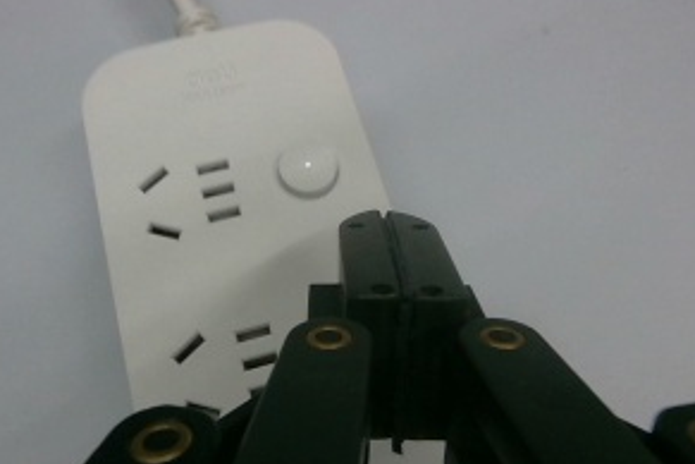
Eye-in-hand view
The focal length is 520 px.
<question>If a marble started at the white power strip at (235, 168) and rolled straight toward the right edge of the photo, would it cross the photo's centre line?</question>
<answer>Yes</answer>
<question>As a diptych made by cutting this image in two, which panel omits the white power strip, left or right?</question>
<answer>Right</answer>
